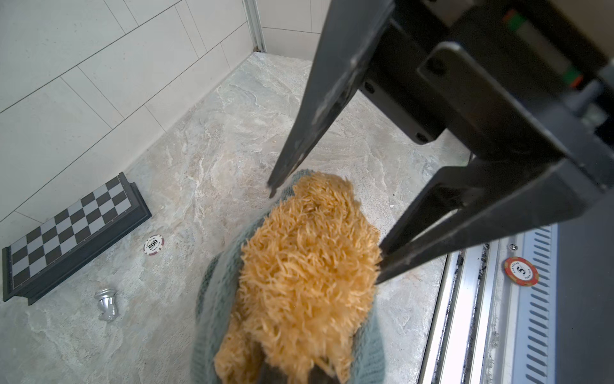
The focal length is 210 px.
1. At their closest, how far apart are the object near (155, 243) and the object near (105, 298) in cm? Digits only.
7.0
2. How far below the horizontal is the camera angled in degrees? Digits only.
55
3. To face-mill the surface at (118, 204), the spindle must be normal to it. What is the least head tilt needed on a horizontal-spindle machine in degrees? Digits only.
90
